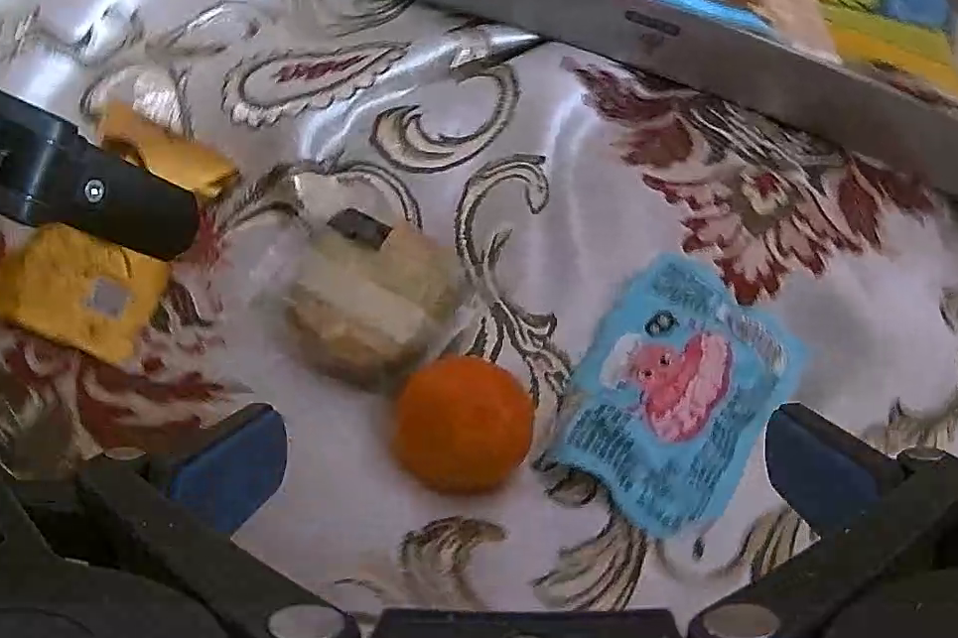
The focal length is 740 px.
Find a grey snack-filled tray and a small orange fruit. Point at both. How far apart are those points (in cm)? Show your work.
Grey snack-filled tray: pixel (616, 13), depth: about 29.8 cm
Small orange fruit: pixel (463, 422), depth: about 18.9 cm
Gap across the image: about 15.0 cm
Depth gap = 29.8 - 18.9 = 10.9 cm
Distance = sqrt(gap across the image^2 + depth gap^2) = sqrt(15.0^2 + 10.9^2) = 18.5 cm
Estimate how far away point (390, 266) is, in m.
0.219
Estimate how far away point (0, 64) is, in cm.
24.2
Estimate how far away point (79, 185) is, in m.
0.133
